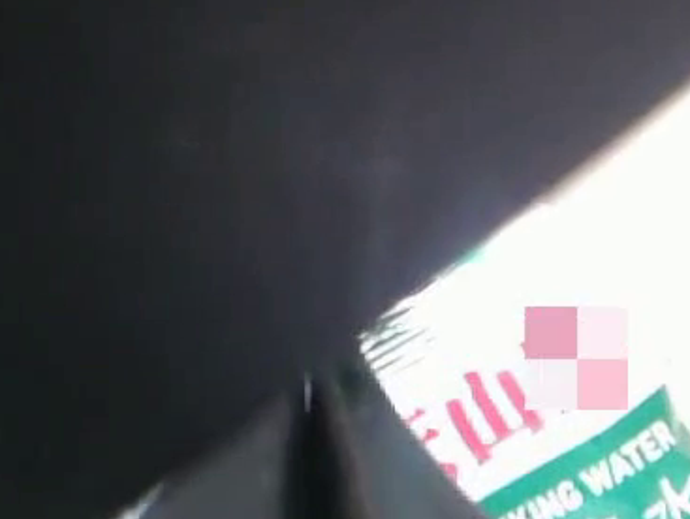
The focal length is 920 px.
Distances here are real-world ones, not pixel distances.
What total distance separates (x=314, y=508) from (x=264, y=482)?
0.017 metres

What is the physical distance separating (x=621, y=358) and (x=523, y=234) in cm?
2.2

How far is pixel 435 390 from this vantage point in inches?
5.46

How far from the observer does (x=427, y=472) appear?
8.9cm

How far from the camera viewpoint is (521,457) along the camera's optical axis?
0.456 ft

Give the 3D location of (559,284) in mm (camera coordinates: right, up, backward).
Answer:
(30, -3, -134)

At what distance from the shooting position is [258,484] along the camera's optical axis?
85mm

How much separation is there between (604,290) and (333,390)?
50 millimetres

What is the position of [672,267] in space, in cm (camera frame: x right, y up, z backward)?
(4.5, -0.1, -13.2)

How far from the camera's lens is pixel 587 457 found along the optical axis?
138mm

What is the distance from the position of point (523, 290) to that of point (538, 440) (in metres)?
0.022

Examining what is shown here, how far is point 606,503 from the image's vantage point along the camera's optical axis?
138mm

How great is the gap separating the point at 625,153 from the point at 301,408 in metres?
0.061

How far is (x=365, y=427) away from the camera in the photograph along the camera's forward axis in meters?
0.096

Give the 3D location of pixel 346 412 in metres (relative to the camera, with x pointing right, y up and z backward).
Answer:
(0.000, -0.016, -0.098)

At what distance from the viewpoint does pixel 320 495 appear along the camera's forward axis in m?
0.097

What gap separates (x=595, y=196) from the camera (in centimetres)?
13.2
